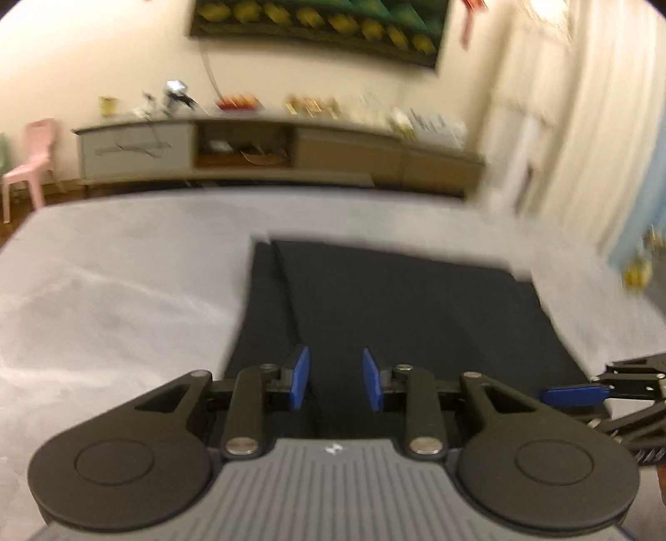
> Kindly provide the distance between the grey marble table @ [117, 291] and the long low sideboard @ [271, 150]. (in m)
1.442
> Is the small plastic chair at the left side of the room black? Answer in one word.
No
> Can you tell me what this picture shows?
A black gripper with blue-edged fingers is in front of a dark folded cloth on a pale grey table, with a long low sideboard, a pink chair and curtains blurred in the background.
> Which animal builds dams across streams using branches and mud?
The beaver
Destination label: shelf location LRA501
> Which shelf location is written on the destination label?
The shelf location on the label is LRA501.
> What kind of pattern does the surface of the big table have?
It has a pale grey, marble-like pattern with soft, cloudy veining.
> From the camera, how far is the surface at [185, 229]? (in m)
0.314
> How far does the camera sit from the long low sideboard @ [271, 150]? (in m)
1.475
